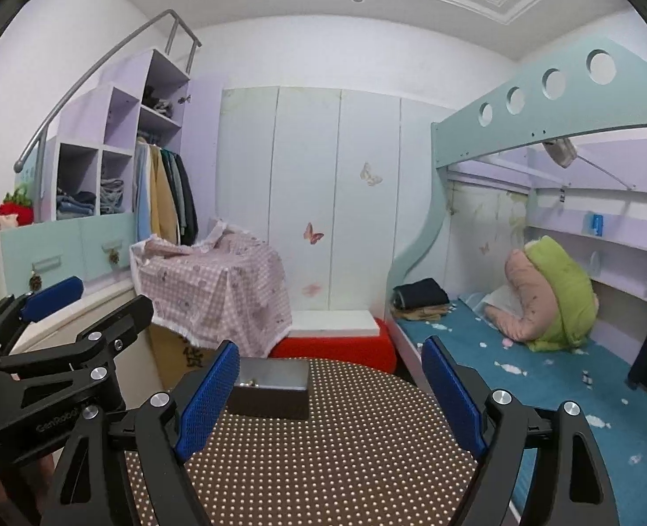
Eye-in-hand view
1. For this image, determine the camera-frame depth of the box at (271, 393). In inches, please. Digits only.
15.6
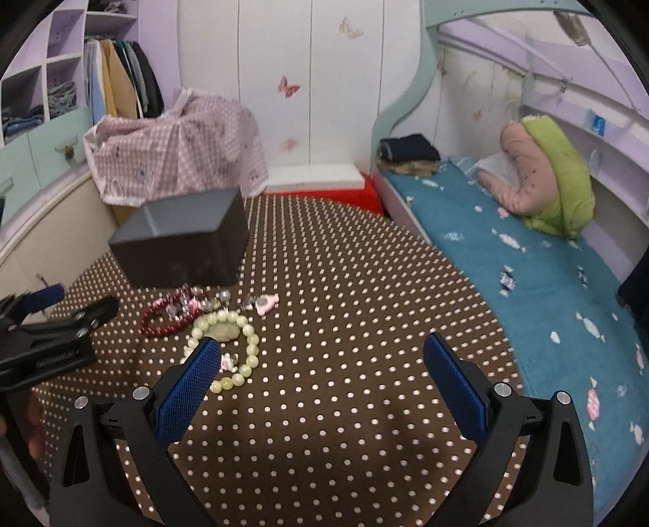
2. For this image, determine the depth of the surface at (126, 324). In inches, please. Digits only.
8.0
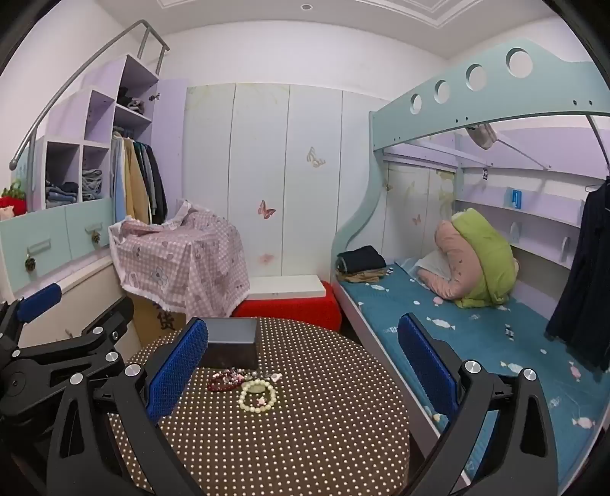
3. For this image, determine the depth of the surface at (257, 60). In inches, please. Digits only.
52.9
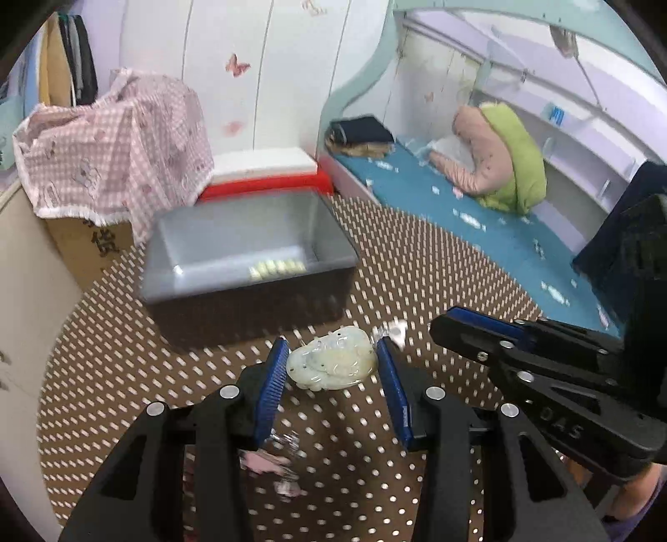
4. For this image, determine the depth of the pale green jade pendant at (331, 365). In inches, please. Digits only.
4.5
